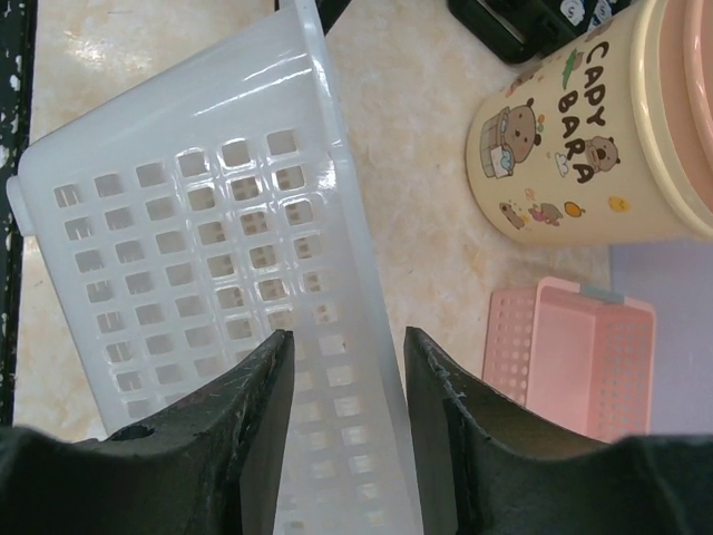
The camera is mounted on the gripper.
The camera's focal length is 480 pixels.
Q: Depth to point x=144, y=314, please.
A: The distance between the lens and point x=144, y=314 is 16.8 centimetres.
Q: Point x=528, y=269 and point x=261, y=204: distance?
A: The distance from point x=528, y=269 to point x=261, y=204 is 52.9 centimetres.
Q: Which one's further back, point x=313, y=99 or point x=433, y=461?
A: Of point x=313, y=99 and point x=433, y=461, the camera is farther from point x=313, y=99.
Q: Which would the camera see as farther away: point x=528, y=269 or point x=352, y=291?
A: Of point x=528, y=269 and point x=352, y=291, the more remote from the camera is point x=528, y=269.
